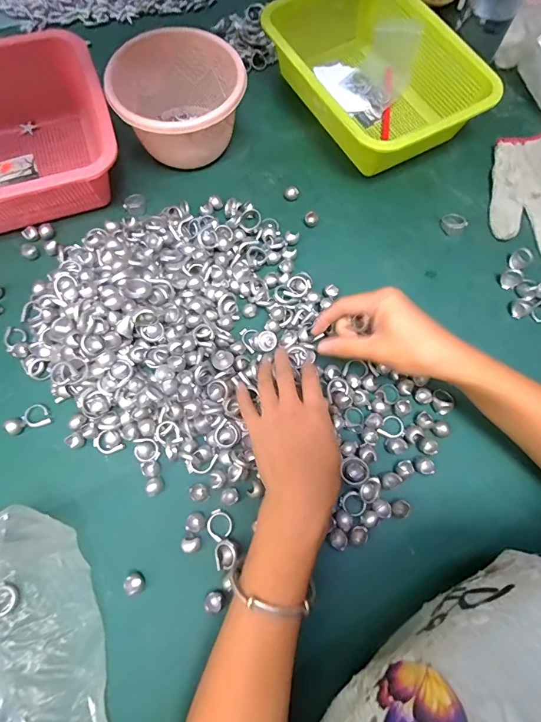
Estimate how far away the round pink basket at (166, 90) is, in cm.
46.0
